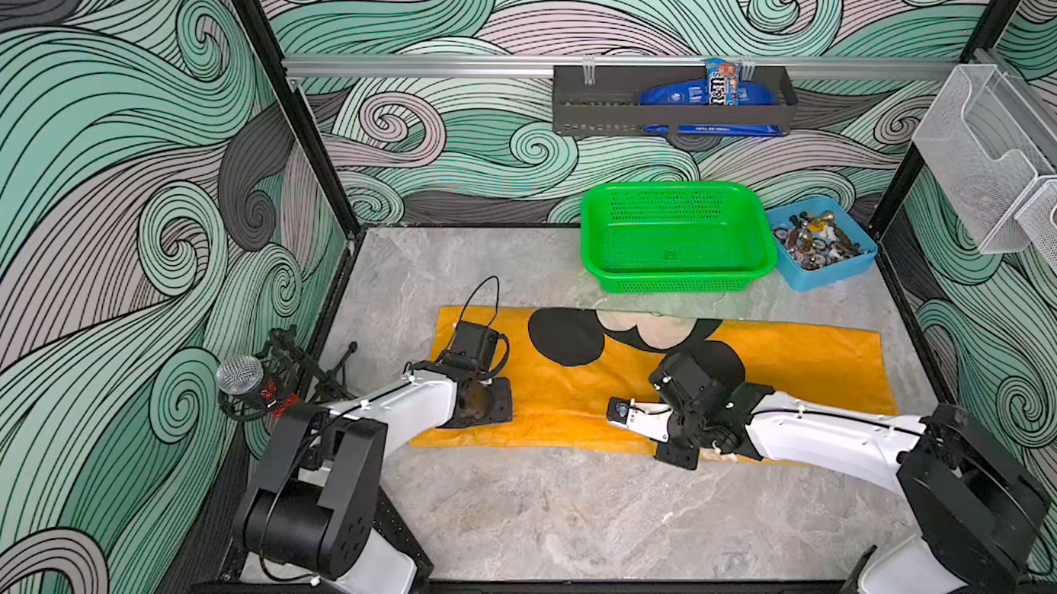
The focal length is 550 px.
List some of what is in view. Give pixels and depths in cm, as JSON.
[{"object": "blue bin of small parts", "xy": [818, 242], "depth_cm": 119.9}, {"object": "blue snack packet", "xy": [723, 84], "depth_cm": 91.5}]
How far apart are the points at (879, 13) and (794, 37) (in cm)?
13.5
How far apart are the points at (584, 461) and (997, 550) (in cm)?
57.5
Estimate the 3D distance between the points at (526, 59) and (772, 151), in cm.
52.9
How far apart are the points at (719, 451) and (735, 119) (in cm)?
53.7
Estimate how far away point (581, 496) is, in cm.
86.2
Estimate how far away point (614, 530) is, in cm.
82.7
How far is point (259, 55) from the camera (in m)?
0.937
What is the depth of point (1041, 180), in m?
0.713
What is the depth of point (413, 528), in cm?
83.0
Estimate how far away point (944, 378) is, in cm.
104.5
